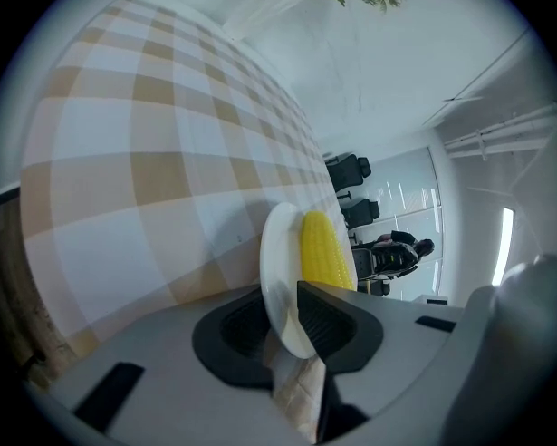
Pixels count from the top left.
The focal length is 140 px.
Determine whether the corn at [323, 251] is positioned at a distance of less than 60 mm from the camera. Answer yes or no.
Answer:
No.
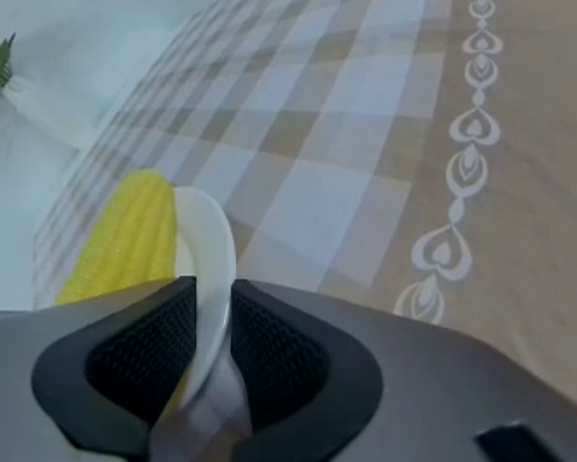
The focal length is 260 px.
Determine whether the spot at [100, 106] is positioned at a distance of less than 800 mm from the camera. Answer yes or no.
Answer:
Yes.
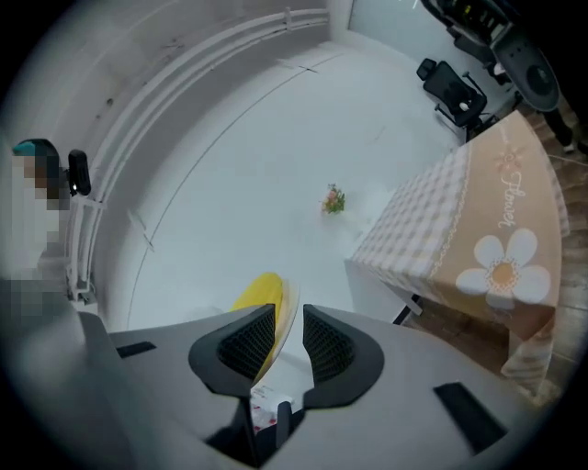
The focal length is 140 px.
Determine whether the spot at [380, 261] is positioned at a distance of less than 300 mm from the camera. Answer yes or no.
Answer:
No.
